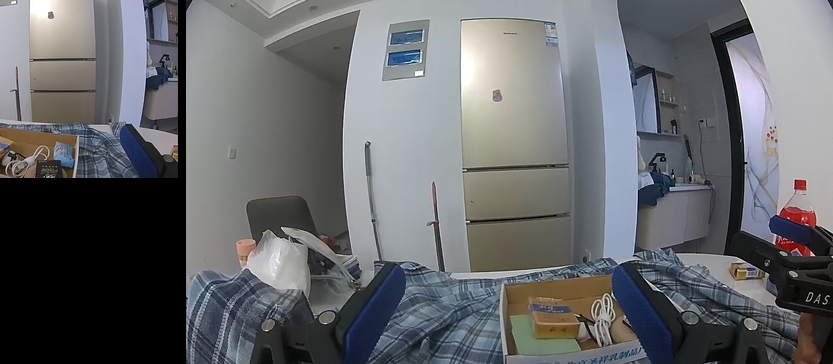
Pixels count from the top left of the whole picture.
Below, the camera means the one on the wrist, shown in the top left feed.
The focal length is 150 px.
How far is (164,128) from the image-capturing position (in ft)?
6.57

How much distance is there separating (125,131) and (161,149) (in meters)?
0.37

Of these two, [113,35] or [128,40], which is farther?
[113,35]

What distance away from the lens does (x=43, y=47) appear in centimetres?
111.1

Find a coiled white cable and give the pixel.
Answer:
[28,162]

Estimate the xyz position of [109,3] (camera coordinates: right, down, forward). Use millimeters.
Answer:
(275, -950, 1521)

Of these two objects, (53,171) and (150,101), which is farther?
(150,101)

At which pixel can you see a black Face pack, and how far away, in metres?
[50,170], 0.236 metres

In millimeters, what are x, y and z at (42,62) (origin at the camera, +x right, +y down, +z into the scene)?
(-362, -210, 1132)

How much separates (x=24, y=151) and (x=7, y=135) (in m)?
0.08

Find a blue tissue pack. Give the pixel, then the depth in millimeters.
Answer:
(64, 152), 305 millimeters

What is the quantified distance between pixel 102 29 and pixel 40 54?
878 millimetres

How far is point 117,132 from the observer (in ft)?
1.57

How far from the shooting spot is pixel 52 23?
1.09 m

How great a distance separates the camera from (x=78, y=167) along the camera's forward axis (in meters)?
0.32

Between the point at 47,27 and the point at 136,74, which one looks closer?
the point at 47,27

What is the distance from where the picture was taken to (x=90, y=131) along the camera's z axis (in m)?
0.44

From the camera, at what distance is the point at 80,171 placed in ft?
0.98

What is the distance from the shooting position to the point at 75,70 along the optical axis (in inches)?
46.53

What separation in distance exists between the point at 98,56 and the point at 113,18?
18.48 inches
